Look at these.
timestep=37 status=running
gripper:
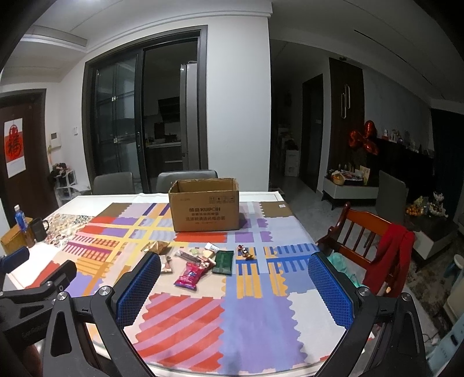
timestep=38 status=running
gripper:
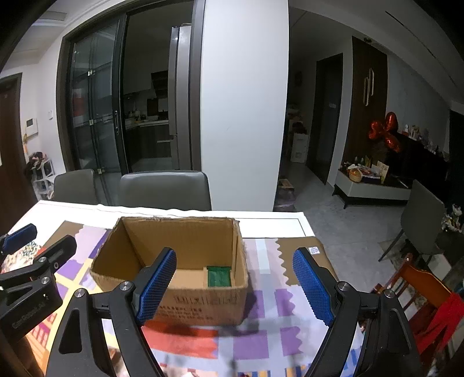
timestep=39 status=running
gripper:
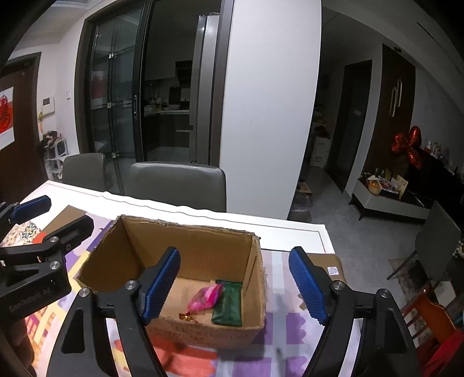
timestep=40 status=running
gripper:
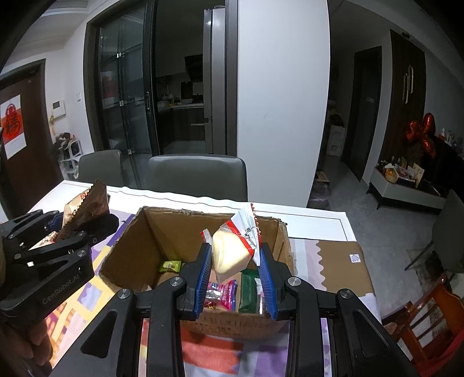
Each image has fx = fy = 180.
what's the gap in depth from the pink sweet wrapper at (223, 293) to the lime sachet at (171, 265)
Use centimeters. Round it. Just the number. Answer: 5
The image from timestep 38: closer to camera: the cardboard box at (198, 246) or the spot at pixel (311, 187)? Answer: cardboard box at (198, 246)
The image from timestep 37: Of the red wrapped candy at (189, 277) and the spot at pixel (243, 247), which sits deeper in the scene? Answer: spot at pixel (243, 247)
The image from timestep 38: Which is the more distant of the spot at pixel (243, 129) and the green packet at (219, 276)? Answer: spot at pixel (243, 129)
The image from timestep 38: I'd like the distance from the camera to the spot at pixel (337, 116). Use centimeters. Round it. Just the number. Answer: 207
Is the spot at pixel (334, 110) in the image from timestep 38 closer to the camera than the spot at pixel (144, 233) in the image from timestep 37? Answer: No
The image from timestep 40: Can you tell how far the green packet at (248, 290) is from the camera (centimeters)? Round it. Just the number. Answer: 29
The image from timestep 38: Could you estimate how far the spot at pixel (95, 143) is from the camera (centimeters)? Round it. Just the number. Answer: 128
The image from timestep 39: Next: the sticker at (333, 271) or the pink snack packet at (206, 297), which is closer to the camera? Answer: pink snack packet
